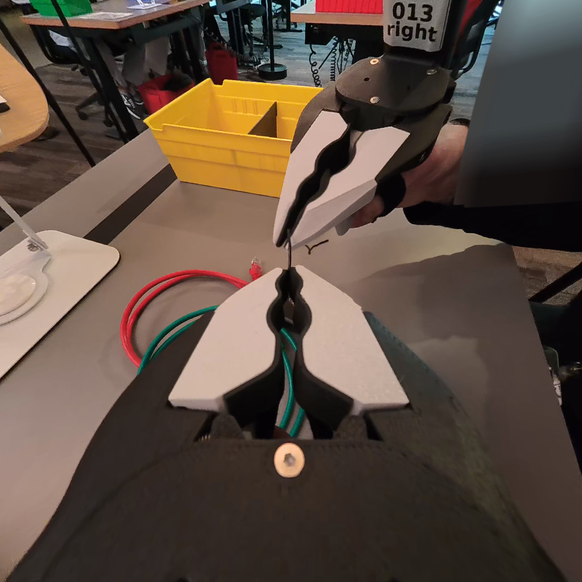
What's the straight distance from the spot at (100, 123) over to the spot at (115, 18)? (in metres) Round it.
1.1 m
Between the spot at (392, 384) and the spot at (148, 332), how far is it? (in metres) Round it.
0.3 m
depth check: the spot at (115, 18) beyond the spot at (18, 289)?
Yes
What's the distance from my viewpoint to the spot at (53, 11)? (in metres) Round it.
1.6 m
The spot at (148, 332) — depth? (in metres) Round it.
0.3 m
